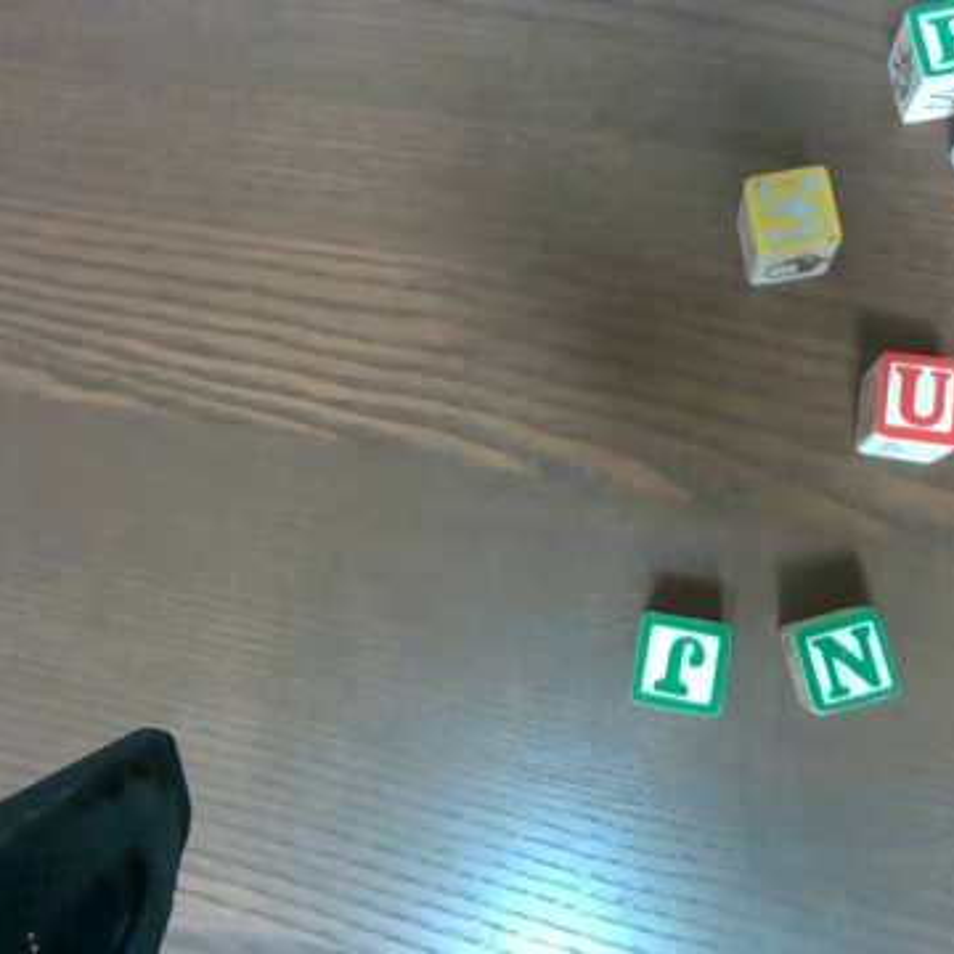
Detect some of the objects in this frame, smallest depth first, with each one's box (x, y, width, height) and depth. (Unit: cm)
- green letter block: [782, 607, 119, 109], 28.3 cm
- green letter block: [631, 612, 100, 106], 28.7 cm
- yellow letter block: [739, 167, 104, 119], 31.0 cm

